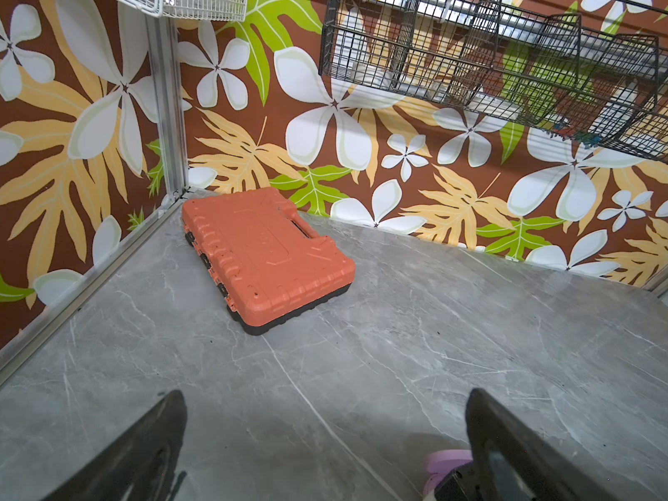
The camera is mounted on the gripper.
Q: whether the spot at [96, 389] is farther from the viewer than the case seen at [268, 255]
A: nope
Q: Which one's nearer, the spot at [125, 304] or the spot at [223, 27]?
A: spot at [125, 304]
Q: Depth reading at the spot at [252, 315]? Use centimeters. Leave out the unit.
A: 34.4
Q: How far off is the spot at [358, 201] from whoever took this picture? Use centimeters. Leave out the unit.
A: 66.3
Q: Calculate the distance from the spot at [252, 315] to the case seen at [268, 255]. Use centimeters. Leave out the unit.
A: 10.1
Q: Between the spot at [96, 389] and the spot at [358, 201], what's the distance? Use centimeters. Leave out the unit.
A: 54.2
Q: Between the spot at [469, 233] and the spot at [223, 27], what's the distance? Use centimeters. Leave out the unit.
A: 65.2
